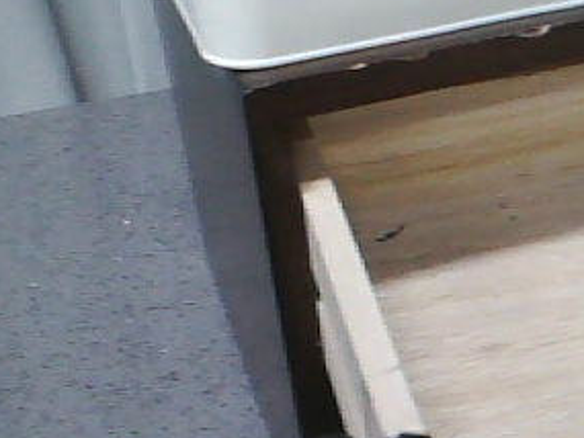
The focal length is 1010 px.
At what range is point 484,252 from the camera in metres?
0.32

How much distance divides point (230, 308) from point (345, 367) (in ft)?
0.79

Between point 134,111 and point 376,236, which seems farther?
point 134,111

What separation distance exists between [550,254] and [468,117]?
2.00 inches

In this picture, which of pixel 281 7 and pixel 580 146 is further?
pixel 580 146

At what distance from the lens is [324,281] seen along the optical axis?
27.2cm

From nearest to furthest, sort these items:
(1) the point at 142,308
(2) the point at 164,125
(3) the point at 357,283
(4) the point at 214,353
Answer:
(3) the point at 357,283 → (4) the point at 214,353 → (1) the point at 142,308 → (2) the point at 164,125

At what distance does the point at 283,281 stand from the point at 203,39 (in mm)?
72

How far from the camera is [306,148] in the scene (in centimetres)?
28.1

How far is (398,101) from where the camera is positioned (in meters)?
0.31

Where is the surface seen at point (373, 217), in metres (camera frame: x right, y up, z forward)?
(0.026, 0.000, 0.321)

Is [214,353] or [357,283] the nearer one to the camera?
[357,283]

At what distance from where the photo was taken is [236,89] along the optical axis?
27.3 cm

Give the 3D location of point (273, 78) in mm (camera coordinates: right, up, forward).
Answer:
(-5, 37, 270)

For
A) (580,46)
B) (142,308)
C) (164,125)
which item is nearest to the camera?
(580,46)

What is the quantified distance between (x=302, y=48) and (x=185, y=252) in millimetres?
333

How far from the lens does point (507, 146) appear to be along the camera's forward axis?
32.2 centimetres

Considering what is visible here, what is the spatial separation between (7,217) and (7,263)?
53mm

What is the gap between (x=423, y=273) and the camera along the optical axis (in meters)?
0.31

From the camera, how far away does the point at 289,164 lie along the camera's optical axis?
0.28 m

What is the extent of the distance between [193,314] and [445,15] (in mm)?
300

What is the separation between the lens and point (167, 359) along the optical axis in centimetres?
51.1

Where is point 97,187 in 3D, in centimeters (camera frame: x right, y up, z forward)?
(-12.6, 2.1, 67.3)
